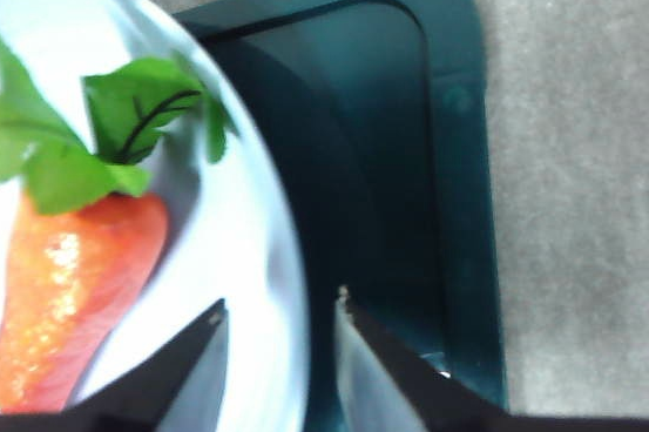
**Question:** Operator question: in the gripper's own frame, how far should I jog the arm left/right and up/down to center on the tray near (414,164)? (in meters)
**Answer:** Go 0.032 meters right and 0.035 meters up.

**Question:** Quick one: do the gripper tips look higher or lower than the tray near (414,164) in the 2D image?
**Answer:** In the 2D image, the gripper tips appear lower than the tray near (414,164).

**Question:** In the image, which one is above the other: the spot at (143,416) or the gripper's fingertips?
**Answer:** The gripper's fingertips appear above the spot at (143,416) in the image.

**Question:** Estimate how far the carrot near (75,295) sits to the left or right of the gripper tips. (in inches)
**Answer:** For the carrot near (75,295): 2.2 inches left.

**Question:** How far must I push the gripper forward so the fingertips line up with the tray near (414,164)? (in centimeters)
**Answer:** The tray near (414,164): 2.1 centimeters.

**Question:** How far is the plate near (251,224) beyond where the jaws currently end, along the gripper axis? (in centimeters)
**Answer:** 2.9 centimeters or so.

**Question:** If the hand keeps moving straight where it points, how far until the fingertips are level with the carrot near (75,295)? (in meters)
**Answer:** Estimated 0.018 meters.

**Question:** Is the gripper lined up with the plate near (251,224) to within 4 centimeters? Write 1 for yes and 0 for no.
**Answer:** 1

